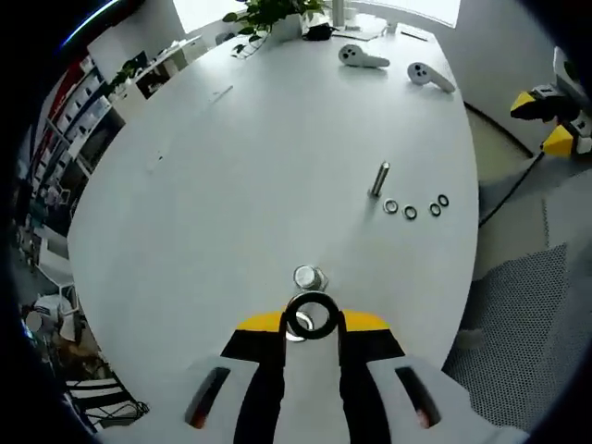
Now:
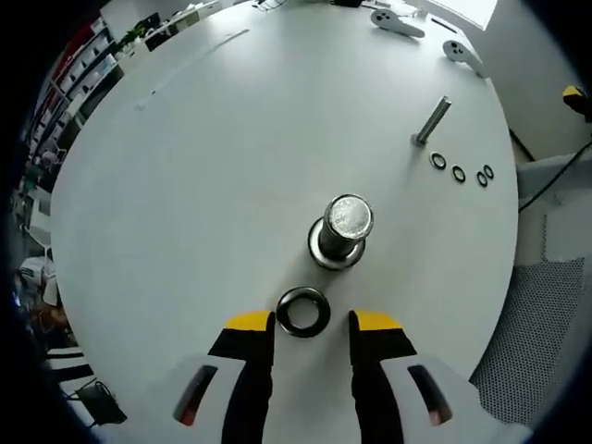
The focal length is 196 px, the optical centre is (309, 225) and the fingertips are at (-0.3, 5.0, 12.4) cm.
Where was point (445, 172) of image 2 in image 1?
[397, 214]
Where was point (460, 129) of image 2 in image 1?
[415, 165]
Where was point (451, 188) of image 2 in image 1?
[404, 227]
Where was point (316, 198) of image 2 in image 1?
[298, 250]
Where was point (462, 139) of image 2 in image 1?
[416, 176]
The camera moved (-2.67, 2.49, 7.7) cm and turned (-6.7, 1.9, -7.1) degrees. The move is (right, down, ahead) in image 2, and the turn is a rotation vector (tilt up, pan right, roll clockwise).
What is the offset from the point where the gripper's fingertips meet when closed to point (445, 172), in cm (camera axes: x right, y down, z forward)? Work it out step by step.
Same point in image 1: (397, 214)
Lens distortion: too large to triangulate
Depth by eye ~ 15.1 cm
Right of the camera ~ 13.1 cm
Down from the camera ~ -5.1 cm
From the fingertips = (right, down, depth) - fingertips = (13.1, -5.1, 15.1) - (-0.3, 5.0, 12.4) = (13.4, -10.1, 2.7) cm
Between the fingers? no
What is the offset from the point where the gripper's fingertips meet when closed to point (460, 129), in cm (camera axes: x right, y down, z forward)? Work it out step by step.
Same point in image 1: (415, 165)
Lens distortion: too large to triangulate
Depth by eye ~ 16.7 cm
Right of the camera ~ 18.7 cm
Down from the camera ~ -11.9 cm
From the fingertips = (right, down, depth) - fingertips = (18.7, -11.9, 16.7) - (-0.3, 5.0, 12.4) = (19.0, -16.9, 4.3) cm
Between the fingers? no
